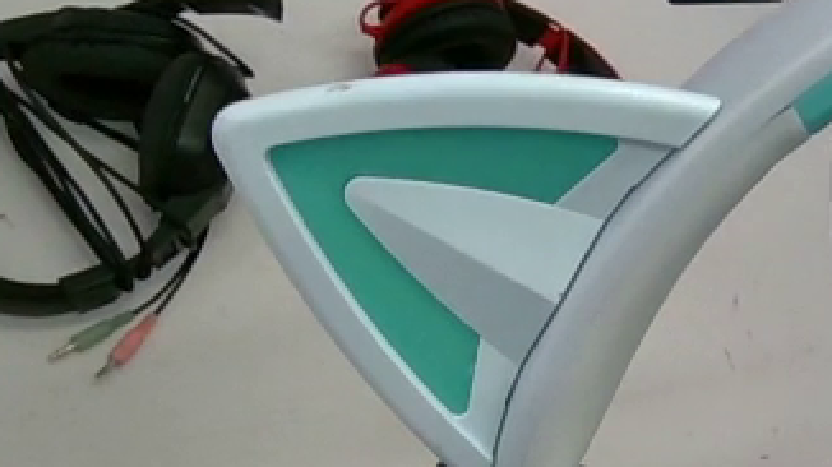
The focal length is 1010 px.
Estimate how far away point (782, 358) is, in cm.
66.8
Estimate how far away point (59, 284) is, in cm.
50.0
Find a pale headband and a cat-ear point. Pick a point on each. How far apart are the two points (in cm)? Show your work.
Pale headband: pixel (606, 299), depth ≈ 11.0 cm
Cat-ear point: pixel (440, 225), depth ≈ 11.0 cm
Difference in the image plane ≈ 2.0 cm
Depth difference = 11.0 - 11.0 = 0.0 cm
Straight-line distance = sqrt(difference in the image plane^2 + depth difference^2) = sqrt(2.0^2 + 0.0^2) = 2.0 cm
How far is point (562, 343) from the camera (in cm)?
11.2
